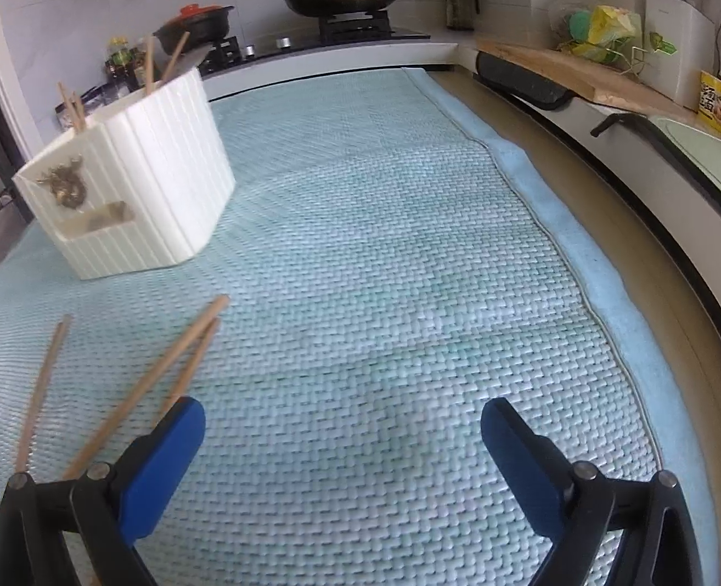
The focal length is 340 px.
please estimate depth for the wooden board located at 578,67
Report lengths in inches.
12.5 inches
In terms of distance to the camera, which is greater: the spot at 155,386 or the spot at 410,566?
The spot at 155,386
Between the cream ribbed utensil holder located at 139,193 and the spot at 225,75, what's closest to the camera?
The cream ribbed utensil holder located at 139,193
how far the cream ribbed utensil holder located at 139,193 from the wooden board located at 578,67
Report lengths in inches.
21.0 inches
Okay, the spot at 218,482 versus the spot at 585,172: which one's closer to the camera?
The spot at 218,482
how far between the spot at 266,465 and the spot at 410,566
Report lengths in inches.
3.0 inches
What's farther from the viewpoint: the spot at 266,465 or the spot at 510,446?
The spot at 266,465
